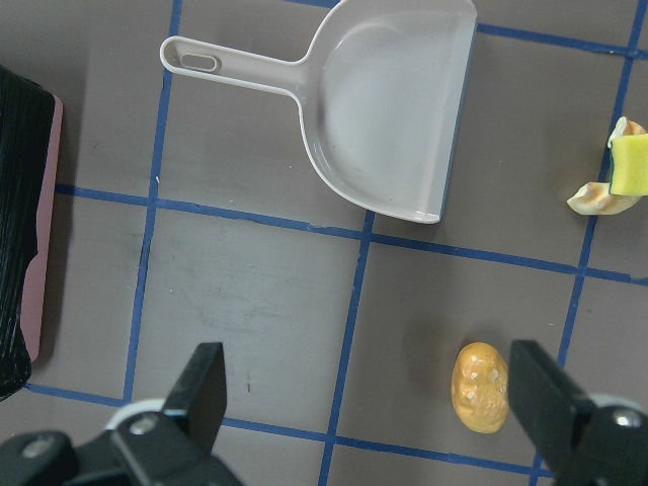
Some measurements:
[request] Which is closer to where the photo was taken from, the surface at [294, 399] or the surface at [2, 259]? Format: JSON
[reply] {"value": "surface at [2, 259]"}
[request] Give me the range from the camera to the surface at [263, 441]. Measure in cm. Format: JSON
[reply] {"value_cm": 54.5}
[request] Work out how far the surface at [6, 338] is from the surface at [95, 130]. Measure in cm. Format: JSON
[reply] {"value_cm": 23.2}
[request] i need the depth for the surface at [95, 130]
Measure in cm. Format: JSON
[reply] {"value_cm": 51.6}
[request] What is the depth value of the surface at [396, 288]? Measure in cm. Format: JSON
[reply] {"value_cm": 52.5}
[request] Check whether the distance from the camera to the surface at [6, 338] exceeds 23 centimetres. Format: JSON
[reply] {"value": true}
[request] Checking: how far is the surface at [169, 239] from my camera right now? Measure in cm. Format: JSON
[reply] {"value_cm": 52.6}
